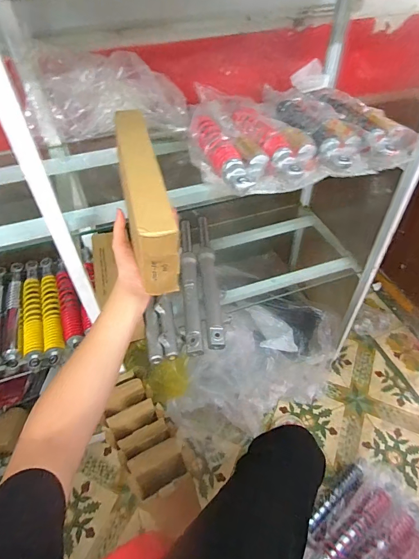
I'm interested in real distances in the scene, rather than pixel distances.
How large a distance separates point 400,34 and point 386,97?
0.550 ft

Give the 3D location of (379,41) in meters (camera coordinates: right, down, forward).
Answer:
(0.512, -0.715, 1.034)

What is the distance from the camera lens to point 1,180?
0.82m

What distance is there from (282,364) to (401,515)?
493 millimetres

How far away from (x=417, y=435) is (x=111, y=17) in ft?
4.71

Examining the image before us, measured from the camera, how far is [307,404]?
4.040ft

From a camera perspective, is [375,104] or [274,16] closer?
[274,16]

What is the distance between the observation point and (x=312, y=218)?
1168 millimetres

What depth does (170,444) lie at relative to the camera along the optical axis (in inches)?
31.92

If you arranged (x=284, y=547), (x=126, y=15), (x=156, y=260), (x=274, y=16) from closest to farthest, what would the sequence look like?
(x=156, y=260) → (x=284, y=547) → (x=126, y=15) → (x=274, y=16)

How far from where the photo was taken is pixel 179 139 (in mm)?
822

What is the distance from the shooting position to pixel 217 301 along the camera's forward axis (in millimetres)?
920

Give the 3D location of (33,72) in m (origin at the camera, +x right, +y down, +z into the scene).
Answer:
(-0.362, -0.427, 0.720)

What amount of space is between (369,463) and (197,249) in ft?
2.77

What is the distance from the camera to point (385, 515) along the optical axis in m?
0.93

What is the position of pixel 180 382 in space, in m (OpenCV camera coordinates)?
(-0.085, 0.305, 1.052)

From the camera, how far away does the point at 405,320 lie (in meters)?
1.45

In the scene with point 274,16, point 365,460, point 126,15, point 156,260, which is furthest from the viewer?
point 365,460

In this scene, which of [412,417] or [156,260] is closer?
[156,260]

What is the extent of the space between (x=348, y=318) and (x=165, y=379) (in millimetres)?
608

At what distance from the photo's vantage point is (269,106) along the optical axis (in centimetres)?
85.6

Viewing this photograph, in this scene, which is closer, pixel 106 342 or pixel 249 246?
pixel 106 342

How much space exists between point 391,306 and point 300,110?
103.5 cm
